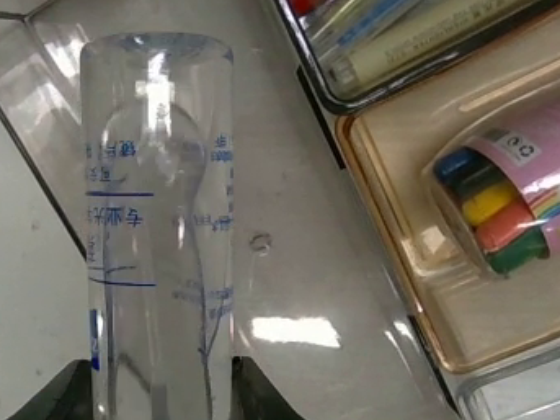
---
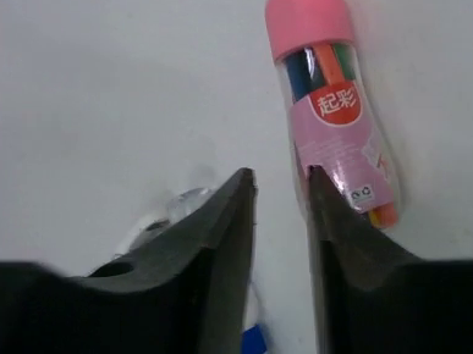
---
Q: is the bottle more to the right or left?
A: right
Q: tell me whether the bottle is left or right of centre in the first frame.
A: left
